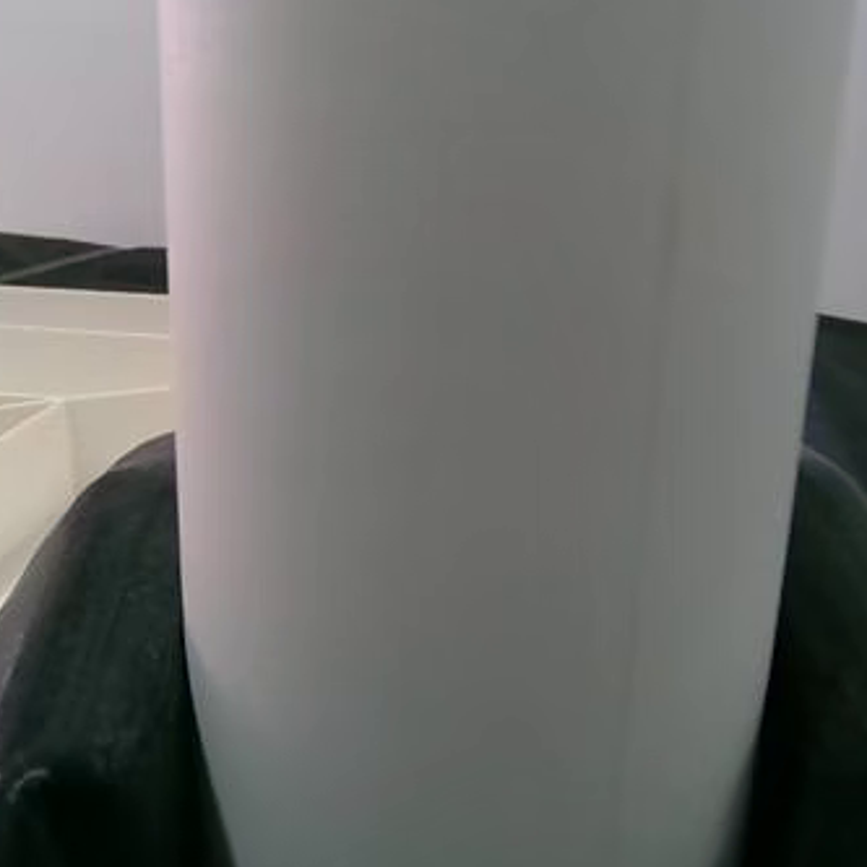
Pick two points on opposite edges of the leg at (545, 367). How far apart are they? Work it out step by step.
Actual span ≈ 3.5 cm
Edge pixels: (178, 367), (808, 367)
Span in pixels = 808 − 178 = 630 px
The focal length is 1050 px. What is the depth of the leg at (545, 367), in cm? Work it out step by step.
Depth = focal length × actual span ÷ span in pixels = 1050 × 3.5 ÷ 630 = 5.8 cm
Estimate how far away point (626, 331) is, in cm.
5.4
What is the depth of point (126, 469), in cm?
7.4
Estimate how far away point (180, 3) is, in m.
0.058
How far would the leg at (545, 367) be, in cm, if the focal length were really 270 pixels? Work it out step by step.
Depth = focal length × actual span ÷ span in pixels = 270 × 3.5 ÷ 630 = 1.5 cm
